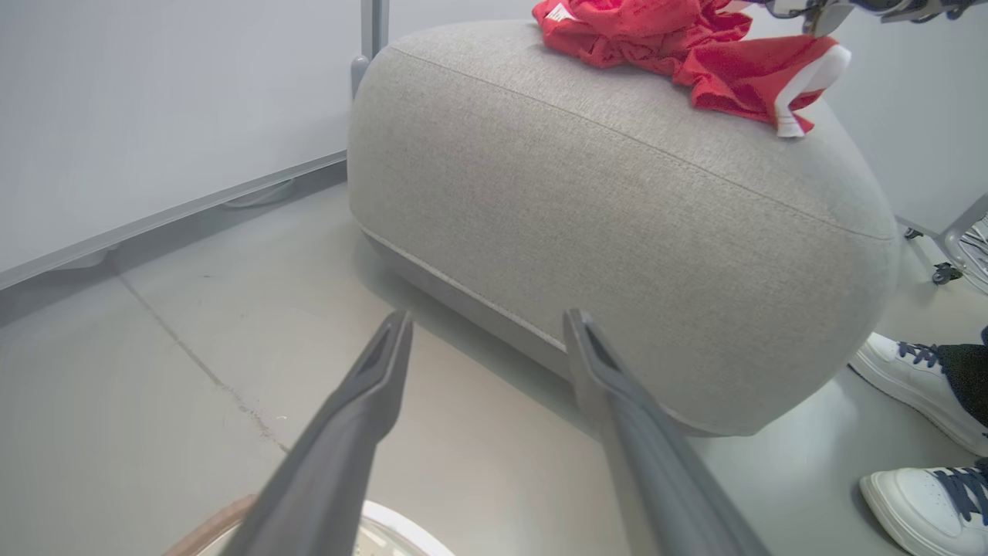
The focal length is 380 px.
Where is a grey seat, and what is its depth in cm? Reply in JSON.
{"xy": [617, 217], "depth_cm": 30.0}
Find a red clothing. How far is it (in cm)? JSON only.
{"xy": [664, 38], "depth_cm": 32.6}
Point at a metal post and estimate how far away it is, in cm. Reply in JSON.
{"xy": [374, 24], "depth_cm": 63.4}
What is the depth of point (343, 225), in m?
0.636
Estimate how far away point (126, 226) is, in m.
0.462
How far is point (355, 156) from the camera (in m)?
0.435
